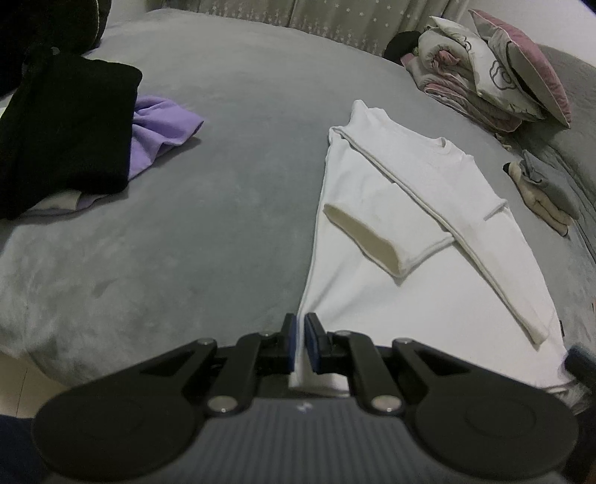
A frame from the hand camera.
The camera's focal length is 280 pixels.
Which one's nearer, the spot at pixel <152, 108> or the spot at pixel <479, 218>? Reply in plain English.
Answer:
That would be the spot at pixel <152, 108>.
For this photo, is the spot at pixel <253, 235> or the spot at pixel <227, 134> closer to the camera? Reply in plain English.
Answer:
The spot at pixel <253, 235>, it seems.
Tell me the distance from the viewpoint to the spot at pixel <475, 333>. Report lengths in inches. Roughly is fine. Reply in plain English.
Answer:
About 8 inches.
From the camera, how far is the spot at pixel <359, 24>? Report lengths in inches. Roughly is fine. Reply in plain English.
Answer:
67 inches from the camera.
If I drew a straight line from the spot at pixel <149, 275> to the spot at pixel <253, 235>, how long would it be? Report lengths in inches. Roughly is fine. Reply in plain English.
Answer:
3 inches or so.
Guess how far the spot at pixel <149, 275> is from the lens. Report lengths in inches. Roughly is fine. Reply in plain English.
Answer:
Estimated at 6 inches.
